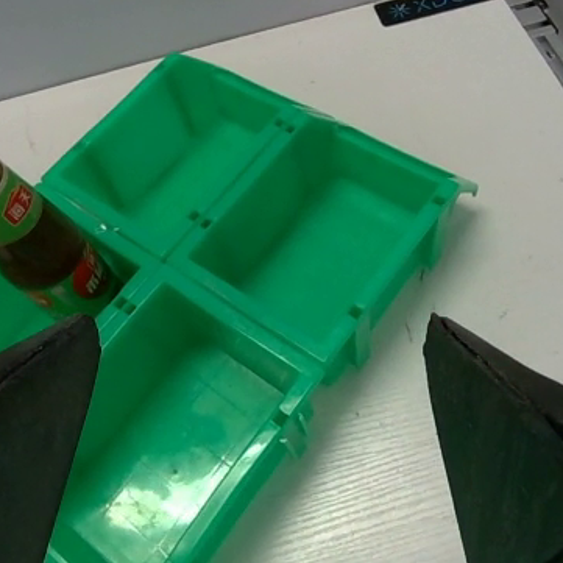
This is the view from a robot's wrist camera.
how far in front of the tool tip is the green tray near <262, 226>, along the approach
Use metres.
0.21 m

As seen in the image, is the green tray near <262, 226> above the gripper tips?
yes

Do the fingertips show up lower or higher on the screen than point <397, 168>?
lower

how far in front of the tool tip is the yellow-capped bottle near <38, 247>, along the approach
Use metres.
0.14 m

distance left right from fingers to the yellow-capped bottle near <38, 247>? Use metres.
0.14 m to the left

